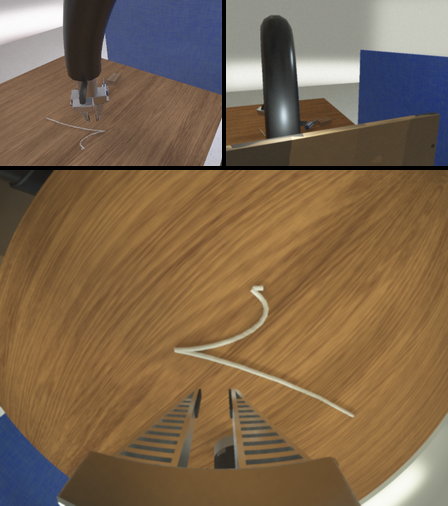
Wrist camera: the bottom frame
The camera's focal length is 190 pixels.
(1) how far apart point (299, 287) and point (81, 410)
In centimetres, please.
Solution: Roughly 25.9 cm in a straight line.
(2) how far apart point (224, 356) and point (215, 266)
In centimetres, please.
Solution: Roughly 7.2 cm in a straight line.
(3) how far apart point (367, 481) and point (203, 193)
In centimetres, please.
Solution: Roughly 55.7 cm in a straight line.
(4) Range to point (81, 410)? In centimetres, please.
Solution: Estimated at 17.0 cm.
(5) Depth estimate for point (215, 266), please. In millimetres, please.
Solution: 138 mm or so.
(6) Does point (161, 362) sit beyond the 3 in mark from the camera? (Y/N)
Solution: Y
